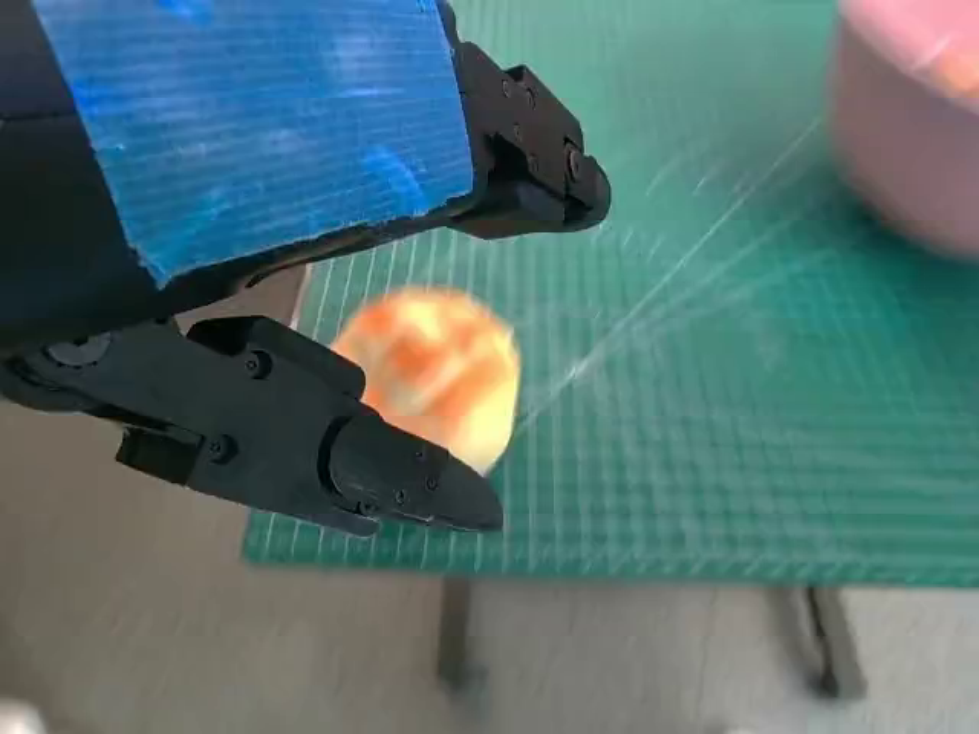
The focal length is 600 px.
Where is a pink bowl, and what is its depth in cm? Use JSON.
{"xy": [906, 69], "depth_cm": 23.4}
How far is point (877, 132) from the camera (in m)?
0.26
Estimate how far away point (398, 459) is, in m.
0.10
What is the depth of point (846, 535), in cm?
21.3
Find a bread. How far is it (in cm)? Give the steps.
Pixel: (436, 358)
Endpoints: (353, 316), (515, 406)
Apparent size = √((515 - 353)² + (406 - 316)²) = 185 px
Real size ≈ 6.5 cm
Depth = focal length · real size / apparent size = 600 · 6.5 / 185 = 21.1 cm
